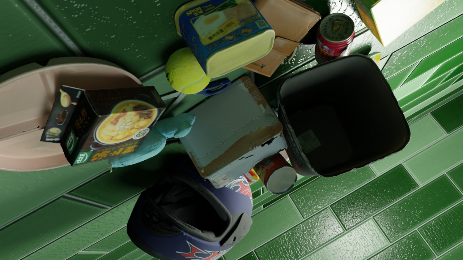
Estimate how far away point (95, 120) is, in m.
0.419
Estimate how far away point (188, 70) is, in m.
0.435
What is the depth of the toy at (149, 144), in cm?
57.0
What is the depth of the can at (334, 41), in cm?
61.9
